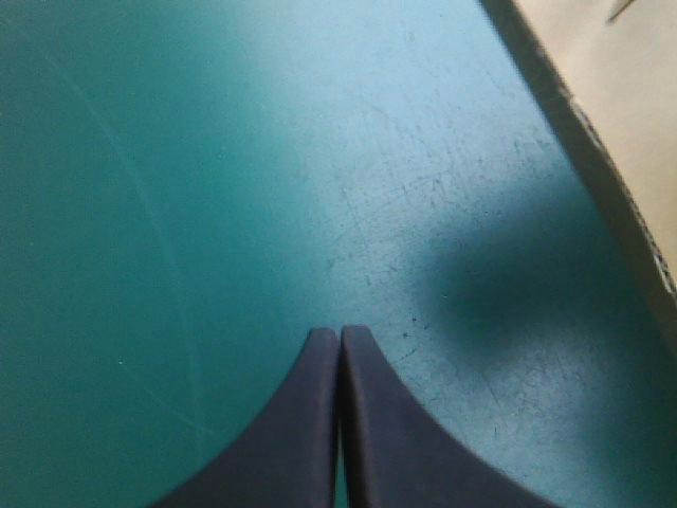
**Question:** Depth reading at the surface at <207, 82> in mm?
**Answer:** 468

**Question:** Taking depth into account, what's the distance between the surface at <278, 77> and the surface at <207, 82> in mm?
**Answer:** 64

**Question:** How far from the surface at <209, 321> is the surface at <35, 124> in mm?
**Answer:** 244

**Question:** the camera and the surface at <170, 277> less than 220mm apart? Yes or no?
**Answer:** no

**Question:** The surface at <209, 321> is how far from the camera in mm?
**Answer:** 407

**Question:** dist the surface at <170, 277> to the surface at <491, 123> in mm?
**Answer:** 290

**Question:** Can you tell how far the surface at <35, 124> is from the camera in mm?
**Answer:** 469

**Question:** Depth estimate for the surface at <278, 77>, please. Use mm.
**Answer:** 463

